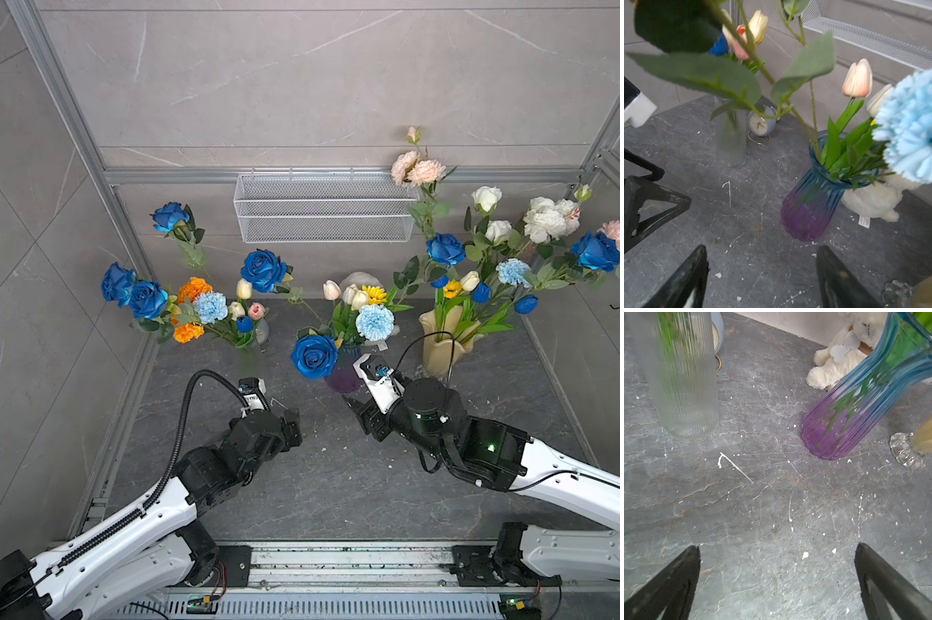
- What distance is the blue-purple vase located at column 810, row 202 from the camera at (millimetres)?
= 296
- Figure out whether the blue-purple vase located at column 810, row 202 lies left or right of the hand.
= right
